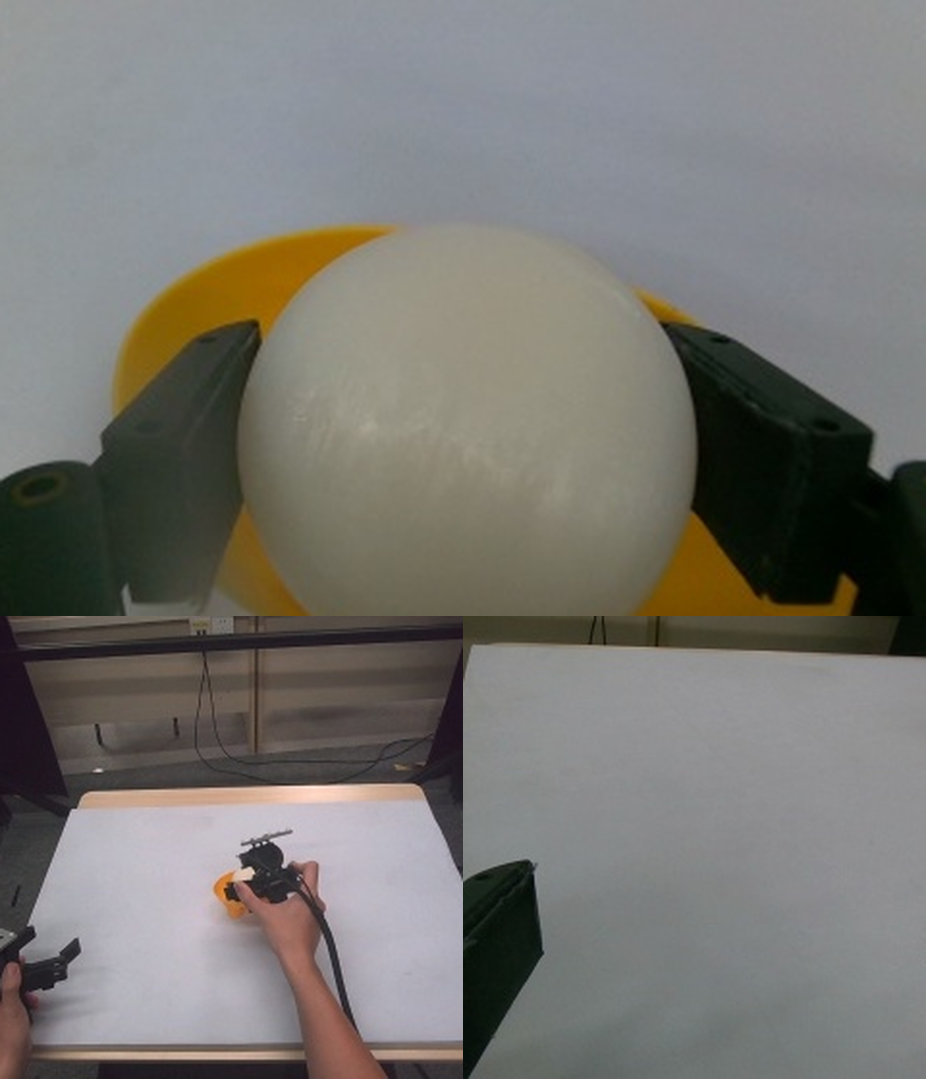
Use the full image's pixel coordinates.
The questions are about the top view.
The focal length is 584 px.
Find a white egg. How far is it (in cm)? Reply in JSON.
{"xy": [464, 429], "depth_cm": 7.0}
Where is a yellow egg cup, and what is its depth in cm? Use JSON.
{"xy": [191, 333], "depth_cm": 10.8}
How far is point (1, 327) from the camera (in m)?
0.18
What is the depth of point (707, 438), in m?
0.08
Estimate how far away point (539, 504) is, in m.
0.07
